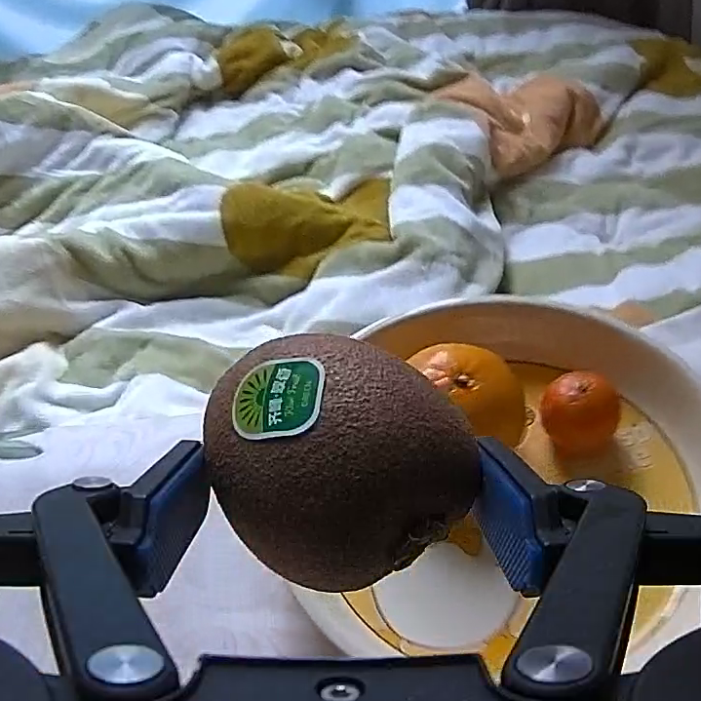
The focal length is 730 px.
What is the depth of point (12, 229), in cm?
74.9
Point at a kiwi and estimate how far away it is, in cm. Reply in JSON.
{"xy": [336, 491], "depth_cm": 11.5}
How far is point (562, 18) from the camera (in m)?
1.20
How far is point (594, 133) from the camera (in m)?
0.87
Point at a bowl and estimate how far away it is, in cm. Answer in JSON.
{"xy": [672, 451], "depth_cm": 29.3}
